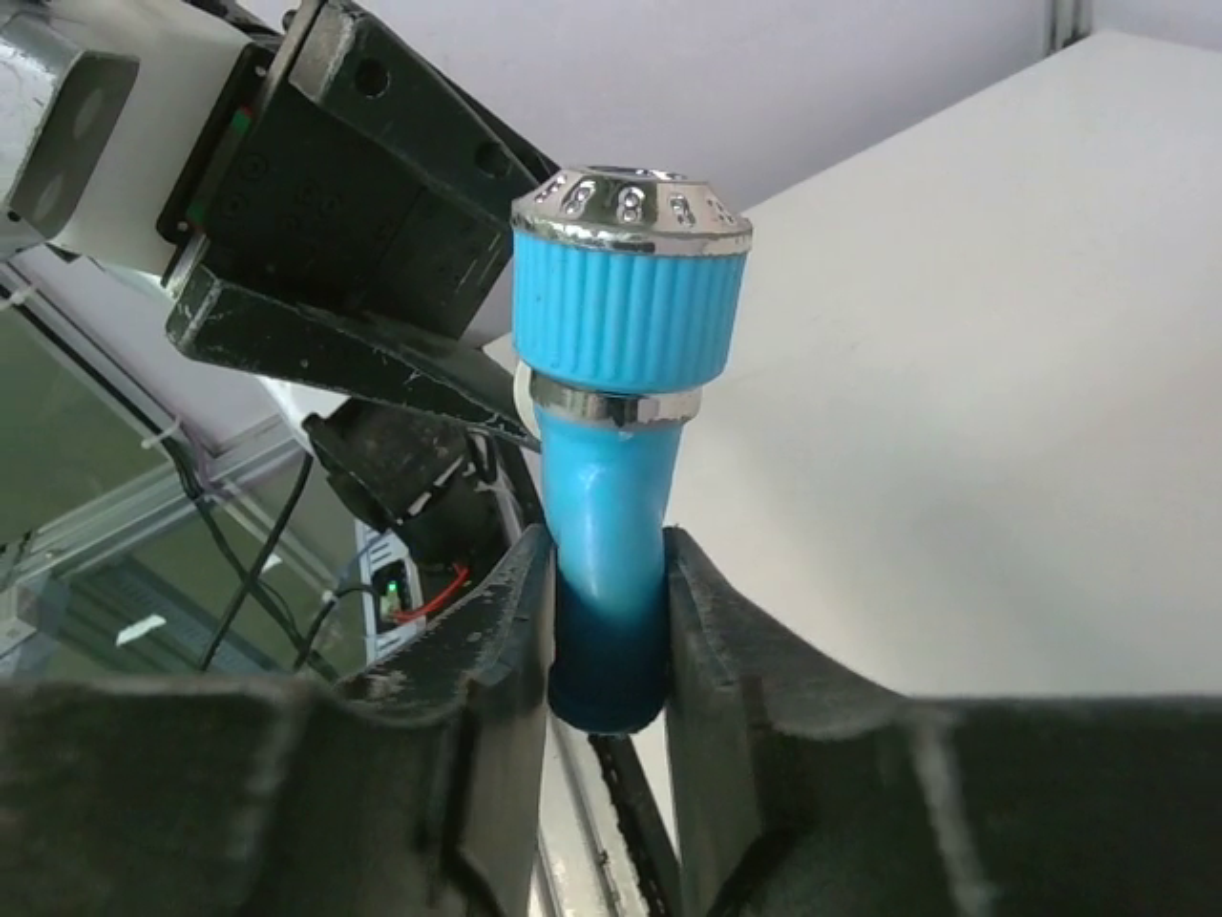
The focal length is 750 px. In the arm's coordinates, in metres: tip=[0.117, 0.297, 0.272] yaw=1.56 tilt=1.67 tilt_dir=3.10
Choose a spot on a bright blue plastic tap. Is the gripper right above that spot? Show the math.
Bright blue plastic tap: at (631, 256)
Spot straight below the gripper: (821, 891)
Offset right in the picture ≈ 0.026 m (measured in the arm's xy plane; from this camera angle, the point appears left of the landing spot)
Offset up in the picture ≈ -0.005 m (measured in the arm's xy plane; from this camera angle, the point appears above the landing spot)
Picture right, in the arm's axes = (cos(yaw), sin(yaw)) = (cos(1.56), sin(1.56)) = (0.011, 1.000)
Picture up, in the arm's axes = (-sin(yaw), cos(yaw)) = (-1.000, 0.011)
Move = offset right * picture right + offset up * picture up = 0.026 * (0.011, 1.000) + (-0.005) * (-1.000, 0.011) = (0.005, 0.026) m
Target = tip + move = (0.117, 0.297) + (0.005, 0.026) = (0.122, 0.323) m
Length of the move = sqrt(0.005^2 + 0.026^2) = 0.026 m
Lined up (within 0.02 m)? 0.026 >= 0.02, so no
